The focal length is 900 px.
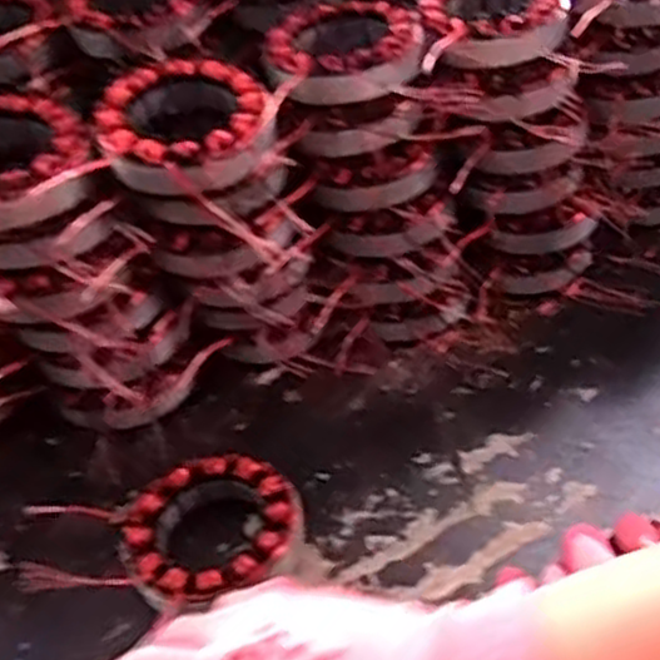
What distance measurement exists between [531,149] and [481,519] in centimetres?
21.3

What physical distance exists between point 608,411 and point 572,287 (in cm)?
9.5

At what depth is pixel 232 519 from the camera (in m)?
0.506

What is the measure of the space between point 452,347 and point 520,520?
0.133 meters

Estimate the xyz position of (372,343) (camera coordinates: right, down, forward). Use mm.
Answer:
(29, 9, 573)

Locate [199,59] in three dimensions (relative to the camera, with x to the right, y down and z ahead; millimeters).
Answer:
(-69, -149, 508)

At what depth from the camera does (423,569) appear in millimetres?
468

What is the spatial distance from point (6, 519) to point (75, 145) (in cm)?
21.4

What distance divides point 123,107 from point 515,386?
0.894 feet

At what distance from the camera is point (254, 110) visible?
1.536 ft

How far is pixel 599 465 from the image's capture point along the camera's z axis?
49.4cm

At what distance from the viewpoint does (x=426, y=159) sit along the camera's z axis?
20.93 inches

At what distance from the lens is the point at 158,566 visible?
46.7 cm

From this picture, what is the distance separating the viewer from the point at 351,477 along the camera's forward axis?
51.9 cm

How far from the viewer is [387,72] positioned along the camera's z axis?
468 millimetres

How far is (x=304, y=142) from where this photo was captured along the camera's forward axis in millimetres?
506

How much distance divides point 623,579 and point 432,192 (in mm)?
309

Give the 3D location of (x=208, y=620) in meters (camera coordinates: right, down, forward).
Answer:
(-0.041, 0.101, 0.326)
